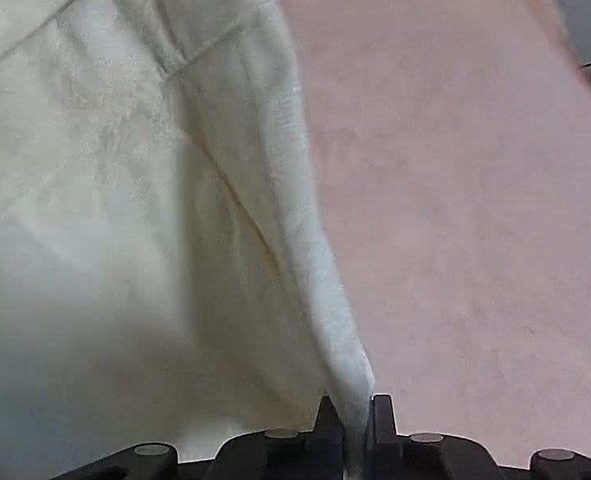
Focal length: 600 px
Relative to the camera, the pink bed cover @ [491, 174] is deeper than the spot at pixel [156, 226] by 11.8 cm.
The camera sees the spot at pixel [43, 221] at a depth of 14.8 cm.
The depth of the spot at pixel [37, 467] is 12.7 cm.
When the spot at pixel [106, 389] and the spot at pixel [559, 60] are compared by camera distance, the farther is the spot at pixel [559, 60].
